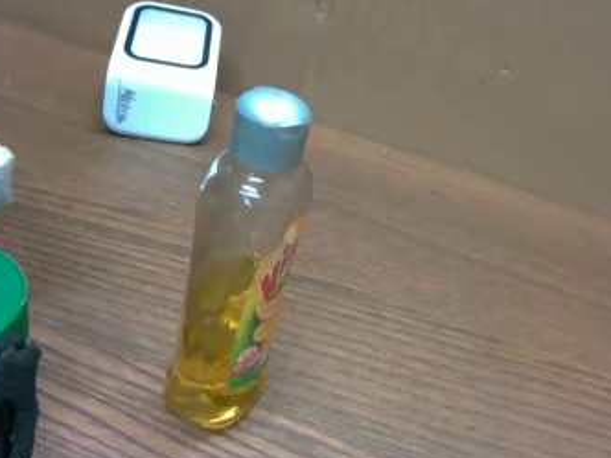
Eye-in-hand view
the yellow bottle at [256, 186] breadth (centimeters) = 4.1
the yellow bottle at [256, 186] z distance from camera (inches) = 9.5
